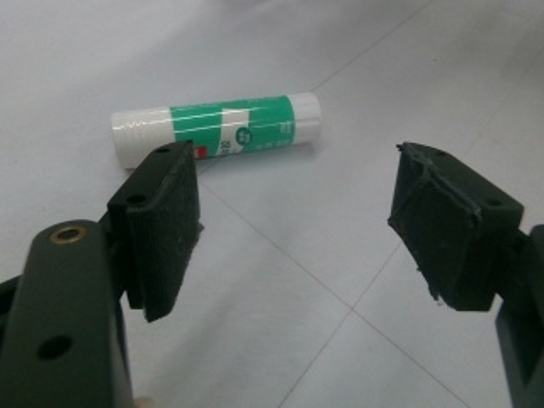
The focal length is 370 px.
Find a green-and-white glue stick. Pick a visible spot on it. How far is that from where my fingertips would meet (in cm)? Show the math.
Where the fingertips would meet: pixel (288, 188), depth ≈ 10.8 cm
Green-and-white glue stick: pixel (249, 124), depth ≈ 17.0 cm
Ahead = object depth − fingertip depth = 17.0 − 10.8 = 6.2 cm
Right of the fingertips ≈ -1.5 cm
Down from the fingertips ≈ -3.2 cm
Straight-line distance = √(ahead² + right² + down²) = √(6.2² + (-1.5)² + (-3.2)²) = 7.1 cm
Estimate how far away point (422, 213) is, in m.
0.09
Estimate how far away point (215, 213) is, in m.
0.17
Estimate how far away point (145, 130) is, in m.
0.16
